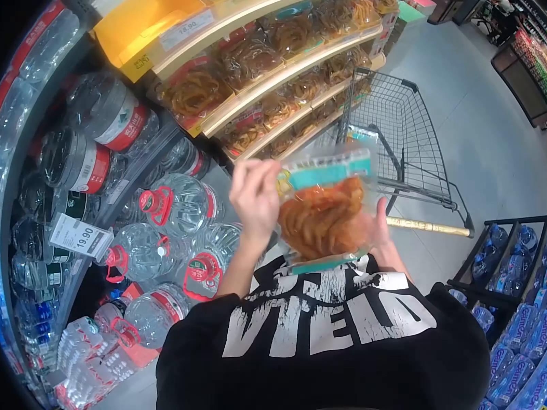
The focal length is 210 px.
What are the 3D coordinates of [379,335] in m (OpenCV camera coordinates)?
(0.116, 0.147, 0.182)

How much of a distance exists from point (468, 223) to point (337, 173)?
2.016ft

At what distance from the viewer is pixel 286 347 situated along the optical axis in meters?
0.20

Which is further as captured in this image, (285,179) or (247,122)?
(247,122)

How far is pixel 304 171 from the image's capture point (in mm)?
291

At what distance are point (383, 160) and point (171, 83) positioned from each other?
105.4 cm

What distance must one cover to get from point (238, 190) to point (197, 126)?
1.284 ft

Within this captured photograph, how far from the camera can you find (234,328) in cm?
25.2

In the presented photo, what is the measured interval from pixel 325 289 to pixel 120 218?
97.8 centimetres

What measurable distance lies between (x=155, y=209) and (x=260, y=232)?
414mm

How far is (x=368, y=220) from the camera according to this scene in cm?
38.7

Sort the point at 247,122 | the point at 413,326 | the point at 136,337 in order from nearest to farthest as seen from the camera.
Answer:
the point at 413,326 → the point at 136,337 → the point at 247,122

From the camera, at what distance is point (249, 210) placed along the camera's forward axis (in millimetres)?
280

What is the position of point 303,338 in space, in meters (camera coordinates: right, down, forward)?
(0.034, 0.166, 0.223)

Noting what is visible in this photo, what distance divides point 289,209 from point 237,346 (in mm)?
213

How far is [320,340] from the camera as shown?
212mm

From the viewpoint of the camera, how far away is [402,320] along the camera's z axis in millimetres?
198

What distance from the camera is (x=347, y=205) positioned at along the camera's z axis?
1.045ft

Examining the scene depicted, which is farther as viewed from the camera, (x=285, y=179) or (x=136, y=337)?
(x=136, y=337)

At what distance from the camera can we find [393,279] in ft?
0.99

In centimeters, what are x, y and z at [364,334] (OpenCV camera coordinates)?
(10.1, 14.9, 19.2)

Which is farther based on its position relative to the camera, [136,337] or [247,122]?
[247,122]

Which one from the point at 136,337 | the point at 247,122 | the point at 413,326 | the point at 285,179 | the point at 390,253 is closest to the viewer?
the point at 413,326
